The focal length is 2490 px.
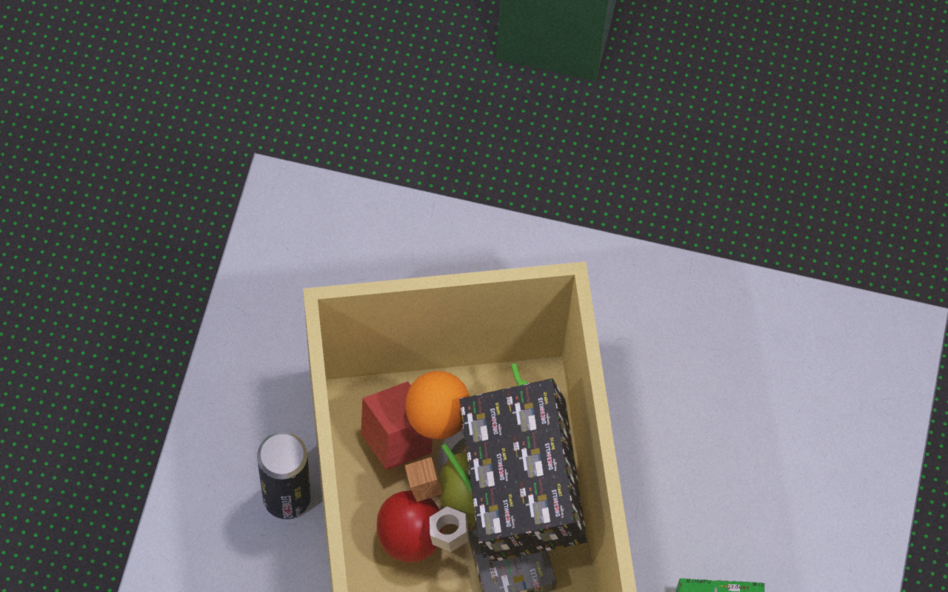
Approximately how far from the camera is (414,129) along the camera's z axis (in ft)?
12.270

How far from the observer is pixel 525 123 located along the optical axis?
375.0 centimetres

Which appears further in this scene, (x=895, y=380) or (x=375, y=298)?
(x=895, y=380)

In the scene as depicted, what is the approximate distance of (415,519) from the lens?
2661 mm

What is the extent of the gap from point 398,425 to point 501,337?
16.1 cm

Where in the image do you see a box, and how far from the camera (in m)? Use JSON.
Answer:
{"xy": [522, 471], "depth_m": 2.573}

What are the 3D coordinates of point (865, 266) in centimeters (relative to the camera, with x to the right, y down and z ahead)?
(57.5, -4.4, 366.6)

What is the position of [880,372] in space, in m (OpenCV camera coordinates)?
(0.463, 0.087, 2.835)

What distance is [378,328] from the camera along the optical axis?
269.7 cm

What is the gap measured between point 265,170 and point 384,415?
0.382 metres

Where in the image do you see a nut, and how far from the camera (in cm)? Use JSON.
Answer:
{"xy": [444, 520], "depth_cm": 265.9}

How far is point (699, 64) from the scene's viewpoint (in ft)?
12.473

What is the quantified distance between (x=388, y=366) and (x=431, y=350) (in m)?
0.059

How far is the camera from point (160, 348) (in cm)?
357.7

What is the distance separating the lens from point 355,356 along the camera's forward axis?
275.9cm

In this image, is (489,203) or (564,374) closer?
(564,374)

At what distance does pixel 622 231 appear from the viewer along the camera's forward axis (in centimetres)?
367.8

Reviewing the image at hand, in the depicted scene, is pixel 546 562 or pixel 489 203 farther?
pixel 489 203

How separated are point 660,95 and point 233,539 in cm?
131.1
